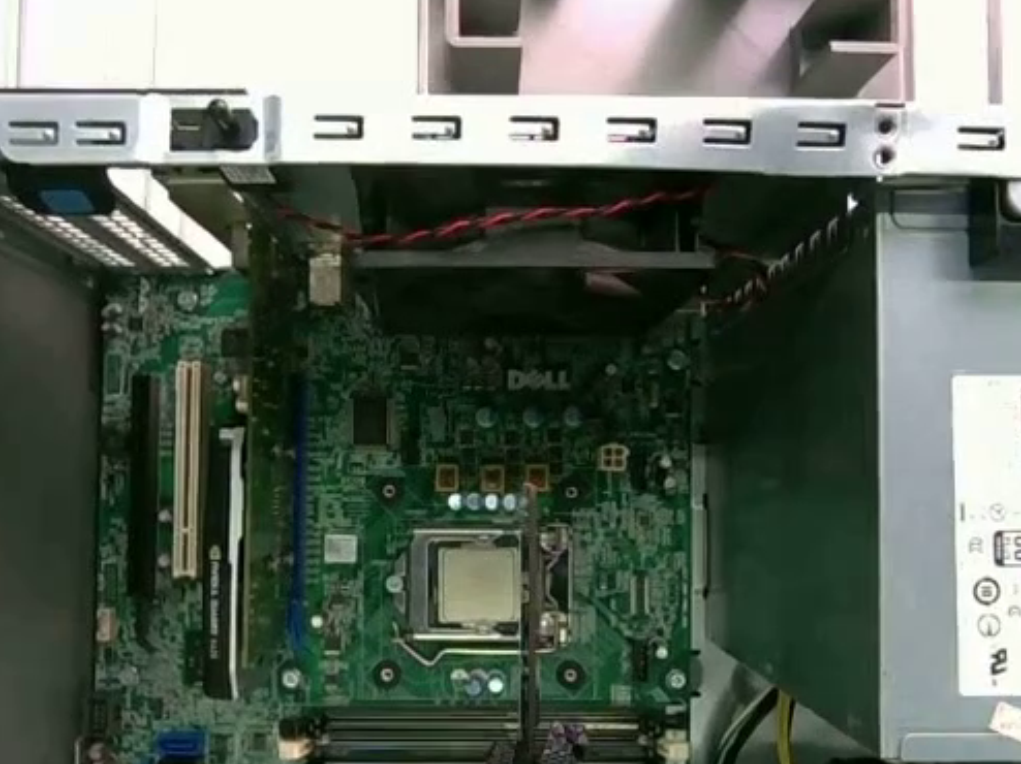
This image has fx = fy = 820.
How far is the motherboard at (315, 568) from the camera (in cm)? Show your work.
True size ≈ 24.3 cm
Opposite edges: (99, 559), (690, 584)
Size in pixels = √((690 - 99)² + (584 - 559)²) = 592 px
Depth = focal length × true size / size in pixels = 820 × 24.3 / 592 = 33.7 cm
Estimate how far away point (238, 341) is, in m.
0.338
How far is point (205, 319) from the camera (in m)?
0.340
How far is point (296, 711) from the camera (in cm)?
33.3
